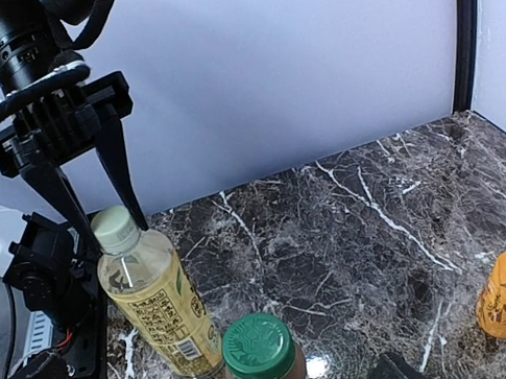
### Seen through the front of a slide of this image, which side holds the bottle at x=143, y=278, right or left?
left

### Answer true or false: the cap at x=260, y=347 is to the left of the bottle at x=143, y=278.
false

